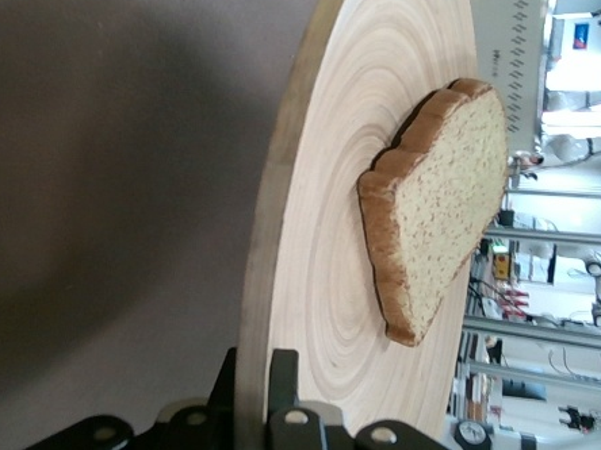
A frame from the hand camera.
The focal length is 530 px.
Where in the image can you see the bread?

437,208

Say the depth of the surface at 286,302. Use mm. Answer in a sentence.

The depth of the surface at 286,302 is 185 millimeters.

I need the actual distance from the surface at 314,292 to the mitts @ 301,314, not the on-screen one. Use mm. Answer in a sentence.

The camera can't see the mitts from here.

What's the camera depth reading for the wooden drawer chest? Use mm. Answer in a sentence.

This photo doesn't show any wooden drawer chest.

